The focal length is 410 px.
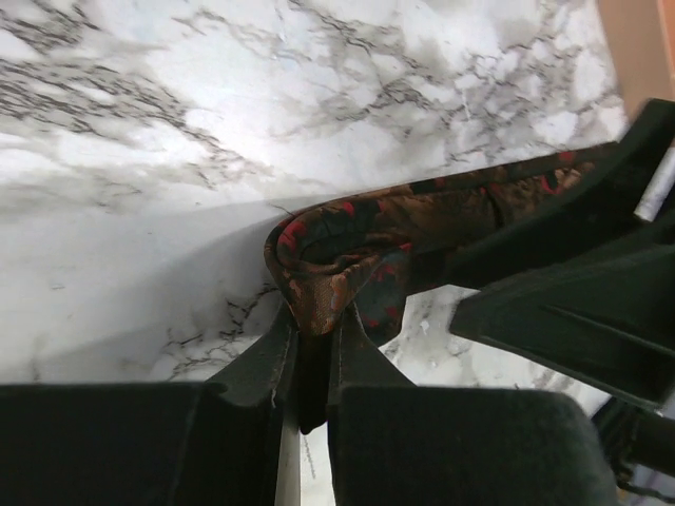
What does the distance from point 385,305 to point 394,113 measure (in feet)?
0.347

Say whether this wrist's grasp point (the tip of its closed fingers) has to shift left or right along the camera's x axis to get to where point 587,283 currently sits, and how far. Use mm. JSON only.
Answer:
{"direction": "right", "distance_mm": 96}

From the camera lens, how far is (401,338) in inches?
9.14

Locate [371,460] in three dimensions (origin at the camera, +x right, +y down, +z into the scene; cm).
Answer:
(0.2, 1.5, 3.0)

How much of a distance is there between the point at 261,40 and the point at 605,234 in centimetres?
17.4

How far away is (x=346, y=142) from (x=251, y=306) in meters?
0.088

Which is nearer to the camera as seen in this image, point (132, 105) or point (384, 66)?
point (132, 105)

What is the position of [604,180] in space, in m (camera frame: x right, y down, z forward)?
(0.116, -0.034, 0.181)

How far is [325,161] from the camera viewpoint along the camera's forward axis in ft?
0.623

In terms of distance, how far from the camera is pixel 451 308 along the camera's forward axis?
26.0 centimetres

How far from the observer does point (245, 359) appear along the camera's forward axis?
92mm

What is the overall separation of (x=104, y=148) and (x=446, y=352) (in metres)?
0.214

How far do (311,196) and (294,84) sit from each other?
48mm

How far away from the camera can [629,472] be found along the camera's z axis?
47.7cm

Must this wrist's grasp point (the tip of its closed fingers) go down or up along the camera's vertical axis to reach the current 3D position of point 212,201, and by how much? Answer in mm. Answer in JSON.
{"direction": "up", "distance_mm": 40}

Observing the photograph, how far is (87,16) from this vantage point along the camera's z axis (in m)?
0.128

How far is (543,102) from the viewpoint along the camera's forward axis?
0.311m

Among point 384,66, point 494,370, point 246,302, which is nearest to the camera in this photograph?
point 246,302

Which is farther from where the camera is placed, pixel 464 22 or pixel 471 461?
pixel 464 22

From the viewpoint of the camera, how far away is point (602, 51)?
0.370 m

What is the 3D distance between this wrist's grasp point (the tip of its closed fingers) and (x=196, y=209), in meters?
0.061

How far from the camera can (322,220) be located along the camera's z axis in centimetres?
17.2

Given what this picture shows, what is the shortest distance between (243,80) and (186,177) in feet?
0.150

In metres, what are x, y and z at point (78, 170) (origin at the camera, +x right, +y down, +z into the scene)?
(-0.084, -0.028, 0.130)

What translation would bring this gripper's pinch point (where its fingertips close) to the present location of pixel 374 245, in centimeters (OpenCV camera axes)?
(2.2, -2.5, 3.8)

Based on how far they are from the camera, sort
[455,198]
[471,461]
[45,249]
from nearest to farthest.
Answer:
[471,461] → [45,249] → [455,198]

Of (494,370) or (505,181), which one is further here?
(494,370)
